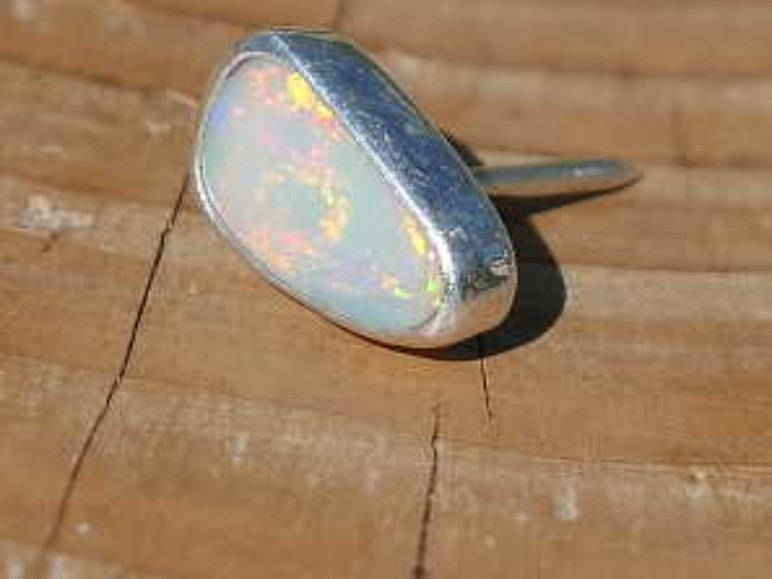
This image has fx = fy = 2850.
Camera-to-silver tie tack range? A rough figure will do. 84 millimeters
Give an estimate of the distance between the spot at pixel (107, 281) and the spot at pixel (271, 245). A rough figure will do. 5 millimeters
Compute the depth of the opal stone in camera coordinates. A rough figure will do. 84 millimeters
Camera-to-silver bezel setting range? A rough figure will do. 84 millimeters
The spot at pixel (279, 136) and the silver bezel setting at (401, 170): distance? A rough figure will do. 4 millimeters
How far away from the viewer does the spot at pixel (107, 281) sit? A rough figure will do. 85 millimeters
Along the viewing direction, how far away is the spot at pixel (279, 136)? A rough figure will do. 85 millimeters
